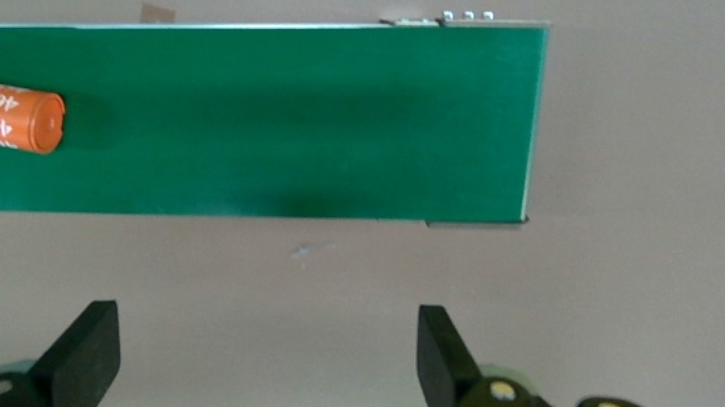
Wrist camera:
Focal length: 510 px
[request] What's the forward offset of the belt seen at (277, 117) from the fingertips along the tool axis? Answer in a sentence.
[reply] That'd be 0.226 m.
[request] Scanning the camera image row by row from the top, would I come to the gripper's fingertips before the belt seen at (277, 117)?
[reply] No.
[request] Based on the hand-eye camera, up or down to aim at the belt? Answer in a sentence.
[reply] Go up.
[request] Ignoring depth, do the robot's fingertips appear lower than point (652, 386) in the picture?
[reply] No.
